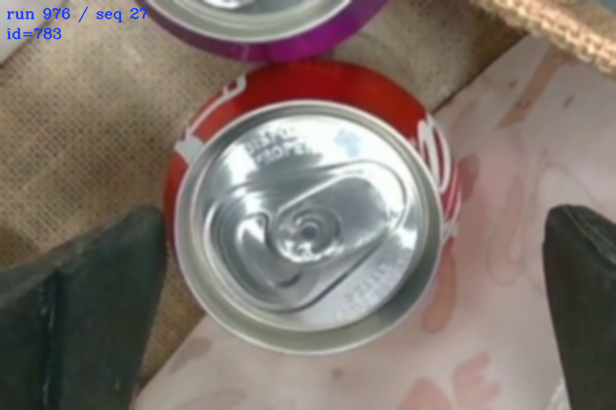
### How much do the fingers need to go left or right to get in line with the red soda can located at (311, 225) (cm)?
0.9 cm left

